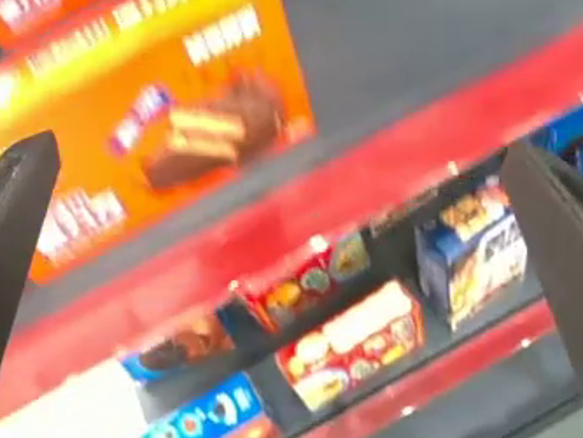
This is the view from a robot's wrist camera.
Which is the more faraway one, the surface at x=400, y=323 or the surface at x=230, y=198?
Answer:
the surface at x=400, y=323
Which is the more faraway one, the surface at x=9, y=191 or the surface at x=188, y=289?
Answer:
the surface at x=188, y=289
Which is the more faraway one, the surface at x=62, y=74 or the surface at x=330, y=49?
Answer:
the surface at x=330, y=49
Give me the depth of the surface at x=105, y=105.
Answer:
24.7 centimetres
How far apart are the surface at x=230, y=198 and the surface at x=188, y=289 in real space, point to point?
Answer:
5.4 centimetres
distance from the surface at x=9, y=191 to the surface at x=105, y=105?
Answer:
15.8 centimetres
